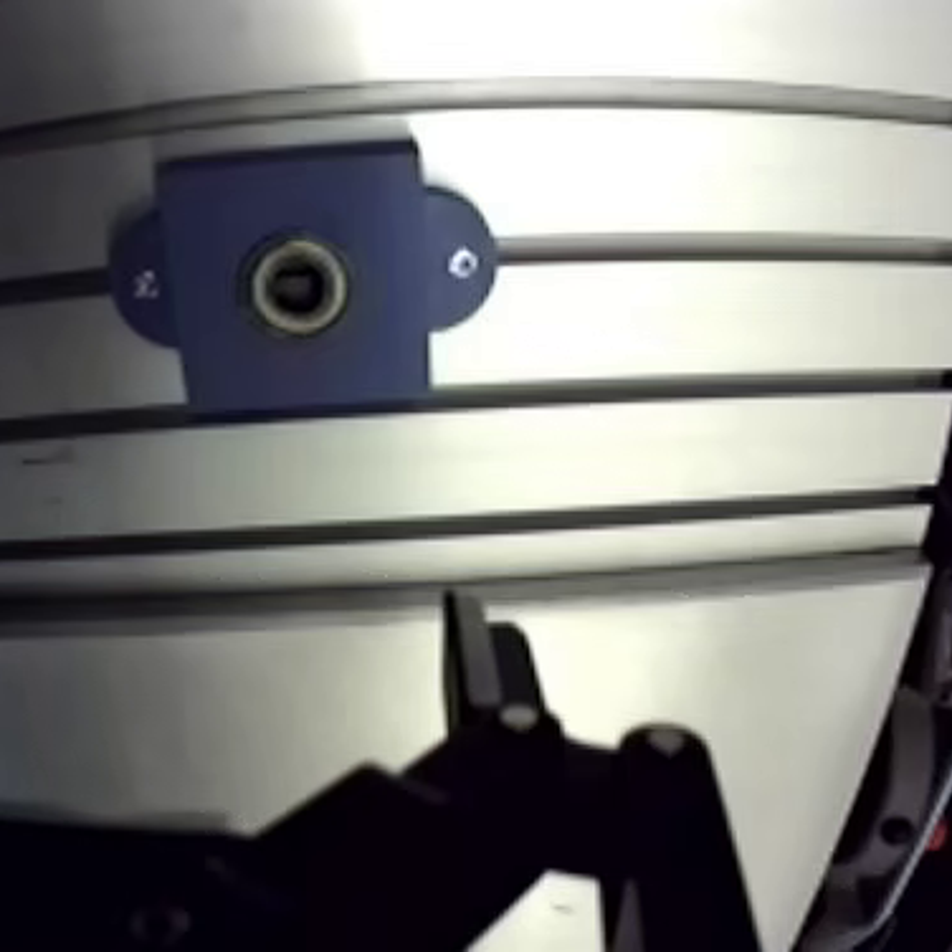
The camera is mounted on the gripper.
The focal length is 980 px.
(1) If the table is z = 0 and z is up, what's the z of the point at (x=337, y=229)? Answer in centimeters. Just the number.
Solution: 2.3
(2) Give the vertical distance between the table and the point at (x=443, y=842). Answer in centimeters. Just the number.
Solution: 22.3
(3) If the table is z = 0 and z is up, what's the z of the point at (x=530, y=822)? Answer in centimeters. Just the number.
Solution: 21.0
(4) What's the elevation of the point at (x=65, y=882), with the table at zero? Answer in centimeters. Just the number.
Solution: 23.2
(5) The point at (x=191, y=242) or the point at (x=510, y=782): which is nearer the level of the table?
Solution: point at (x=191, y=242)
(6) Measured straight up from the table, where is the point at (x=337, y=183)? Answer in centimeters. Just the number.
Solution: 2.2
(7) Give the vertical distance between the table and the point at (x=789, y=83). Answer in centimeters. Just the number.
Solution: 0.0
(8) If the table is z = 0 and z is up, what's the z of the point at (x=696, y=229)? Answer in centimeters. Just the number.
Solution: 0.0
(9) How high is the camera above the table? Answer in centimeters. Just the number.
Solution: 28.9
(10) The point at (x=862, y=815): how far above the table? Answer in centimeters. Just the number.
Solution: 1.9
